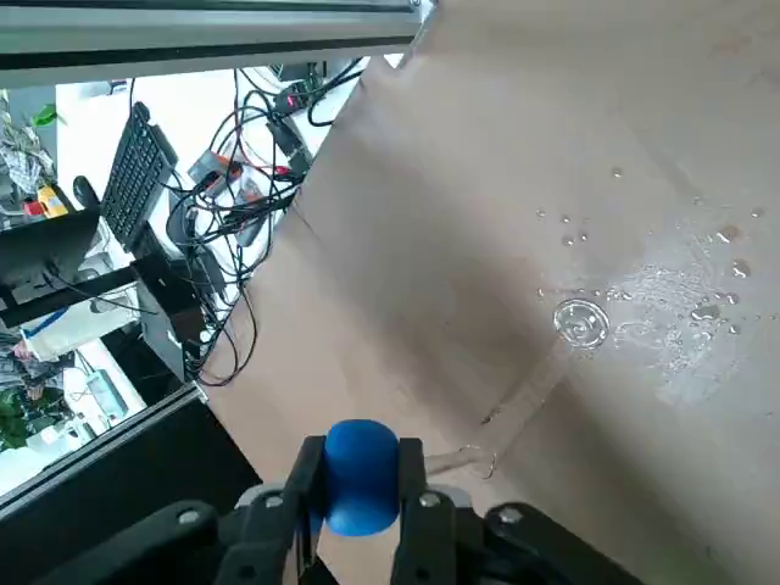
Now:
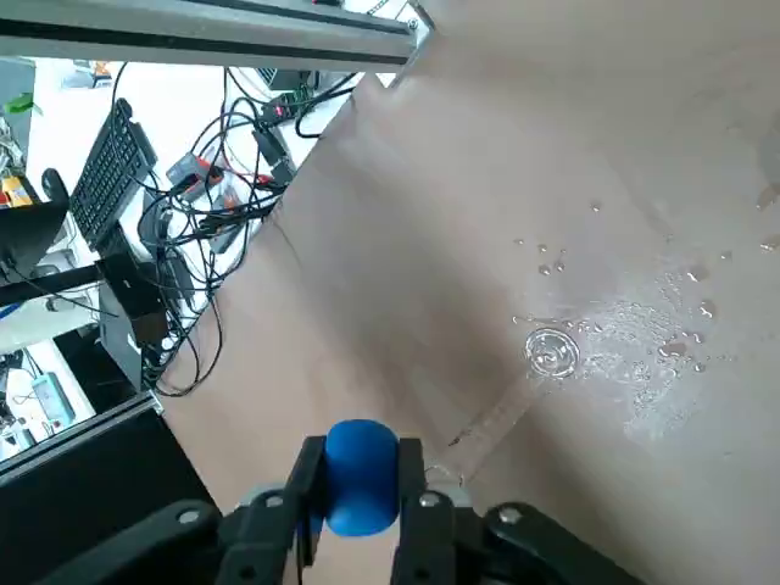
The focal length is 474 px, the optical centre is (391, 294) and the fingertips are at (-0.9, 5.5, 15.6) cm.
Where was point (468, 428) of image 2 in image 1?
[498, 405]
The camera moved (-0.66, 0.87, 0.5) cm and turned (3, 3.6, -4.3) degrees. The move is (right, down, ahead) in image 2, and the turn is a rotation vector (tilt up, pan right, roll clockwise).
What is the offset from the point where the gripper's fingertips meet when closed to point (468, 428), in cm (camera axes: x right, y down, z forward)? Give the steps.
In image 1: (498, 405)
Lens distortion: small
Without the rotation = (498, 405) rotated by (-3, -3.6, 4.3) degrees = (459, 437)
Parallax in x = 459 - 468 = -9 px, too small to triangulate
Depth by eye ≈ 38.8 cm
Right of the camera = (x - centre x) · depth / focal length = (468 - 391) · 38.8 / 474 = 6.3 cm
Down from the camera = (y - centre y) · depth / focal length = (428 - 294) · 38.8 / 474 = 11.0 cm
From the fingertips = (right, down, depth) - fingertips = (6.3, 11.0, 38.8) - (-0.9, 5.5, 15.6) = (7.2, 5.5, 23.2) cm
If I closed now, would that point be between the fingertips? no
